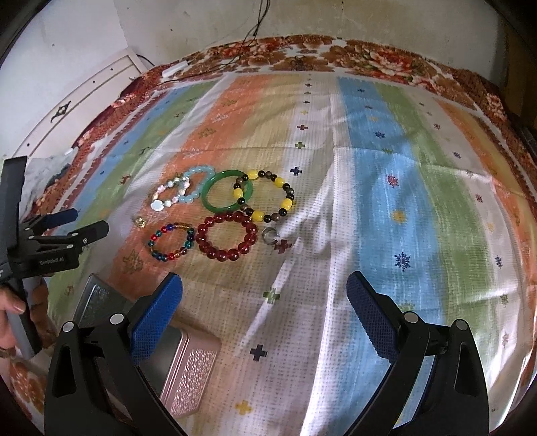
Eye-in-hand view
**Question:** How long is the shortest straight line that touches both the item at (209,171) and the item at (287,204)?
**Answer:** Roughly 53 mm

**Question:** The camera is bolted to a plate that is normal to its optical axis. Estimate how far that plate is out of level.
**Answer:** Roughly 34 deg

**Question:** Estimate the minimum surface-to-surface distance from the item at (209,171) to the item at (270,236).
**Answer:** Roughly 113 mm

